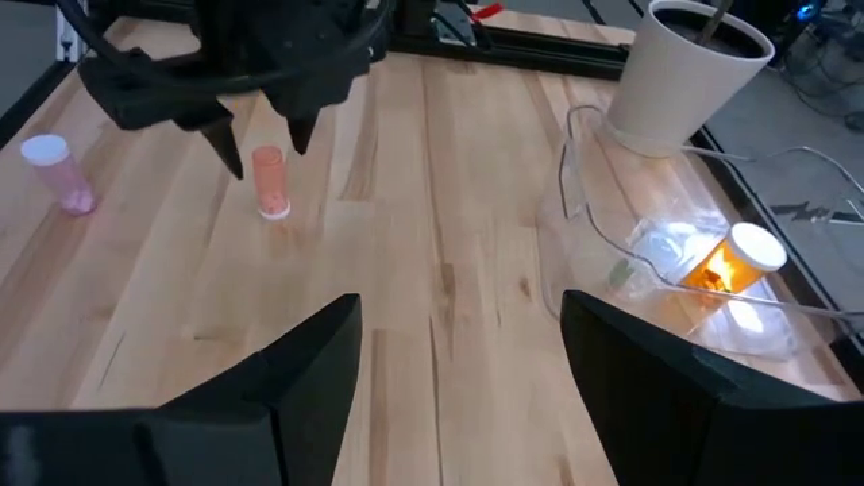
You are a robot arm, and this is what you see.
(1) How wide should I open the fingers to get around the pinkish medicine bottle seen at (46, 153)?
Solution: 2.6 centimetres
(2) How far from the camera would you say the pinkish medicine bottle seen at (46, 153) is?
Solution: 30.5 centimetres
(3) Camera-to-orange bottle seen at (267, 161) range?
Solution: 33.6 centimetres
